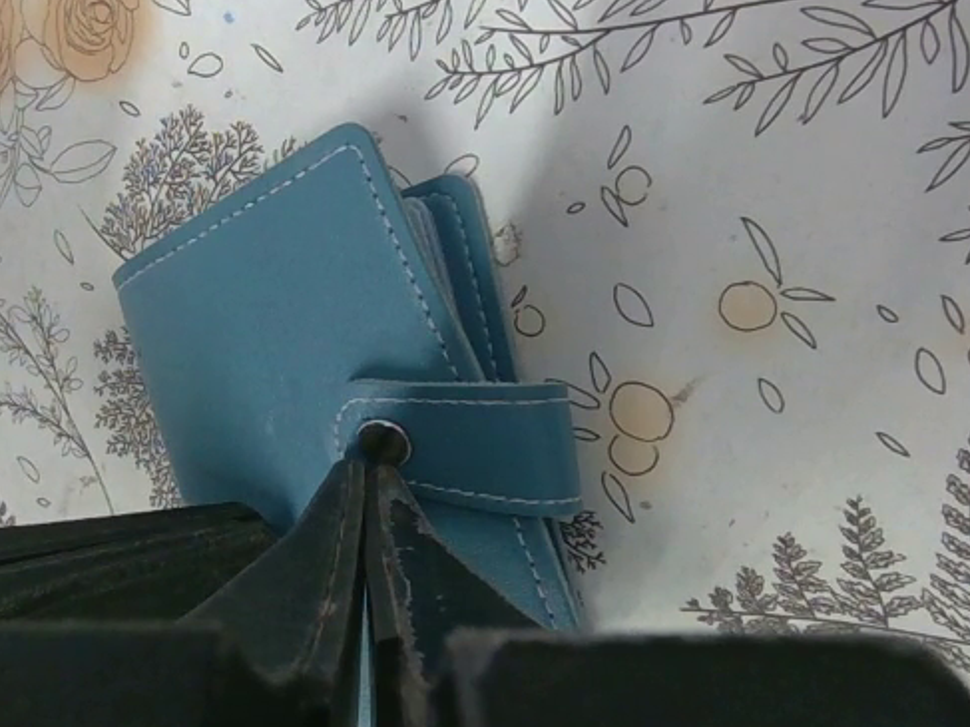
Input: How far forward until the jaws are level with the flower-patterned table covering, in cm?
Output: 3.0
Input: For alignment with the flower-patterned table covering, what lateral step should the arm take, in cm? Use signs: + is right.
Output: 6.7
